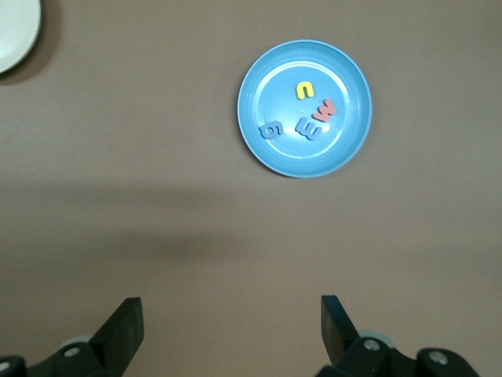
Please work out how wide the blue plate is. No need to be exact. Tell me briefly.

The blue plate has a width of 8 inches.

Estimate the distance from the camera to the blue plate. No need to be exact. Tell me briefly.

The blue plate sits 18 inches from the camera.

